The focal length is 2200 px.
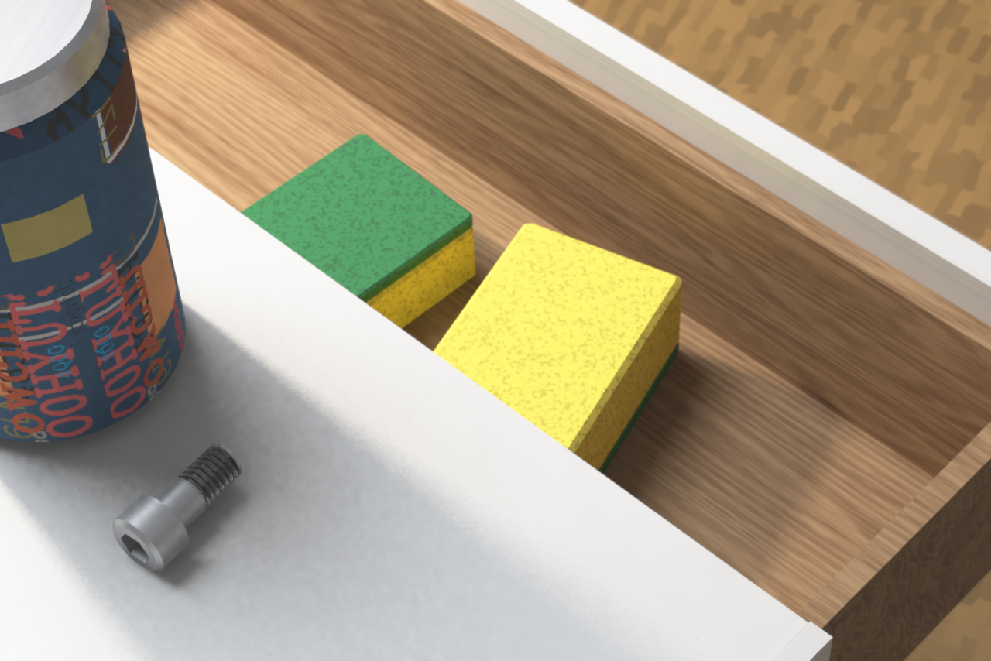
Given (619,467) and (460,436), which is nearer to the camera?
(460,436)

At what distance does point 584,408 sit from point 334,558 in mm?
138

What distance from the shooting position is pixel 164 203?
2.273 feet

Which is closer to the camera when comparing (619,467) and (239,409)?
(239,409)

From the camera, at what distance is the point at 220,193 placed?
83.8 cm

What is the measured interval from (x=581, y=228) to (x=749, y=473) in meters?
0.120

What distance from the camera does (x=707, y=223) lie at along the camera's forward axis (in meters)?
0.747

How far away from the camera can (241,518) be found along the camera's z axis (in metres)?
0.612

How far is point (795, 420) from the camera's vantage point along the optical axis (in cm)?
75.7

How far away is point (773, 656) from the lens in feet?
1.894

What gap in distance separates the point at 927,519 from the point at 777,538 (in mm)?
95

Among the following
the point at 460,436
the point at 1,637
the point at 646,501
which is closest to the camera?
the point at 1,637

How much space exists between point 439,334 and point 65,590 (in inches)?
8.81

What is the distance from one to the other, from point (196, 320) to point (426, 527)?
10.5 cm

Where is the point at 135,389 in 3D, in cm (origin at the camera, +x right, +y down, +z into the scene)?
(-10.2, 1.7, 62.5)

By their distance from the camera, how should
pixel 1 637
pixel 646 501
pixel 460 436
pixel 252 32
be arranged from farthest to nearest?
1. pixel 252 32
2. pixel 646 501
3. pixel 460 436
4. pixel 1 637

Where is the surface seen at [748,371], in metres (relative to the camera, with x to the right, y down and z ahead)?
(0.089, 0.014, 0.772)

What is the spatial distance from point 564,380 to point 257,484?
0.138m

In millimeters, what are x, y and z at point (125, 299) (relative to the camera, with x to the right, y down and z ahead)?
(-101, -8, 600)

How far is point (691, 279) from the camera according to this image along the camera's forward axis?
0.775m

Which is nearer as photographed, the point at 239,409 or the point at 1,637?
the point at 1,637

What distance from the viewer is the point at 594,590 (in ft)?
1.945

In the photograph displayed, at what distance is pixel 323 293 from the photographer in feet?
2.184
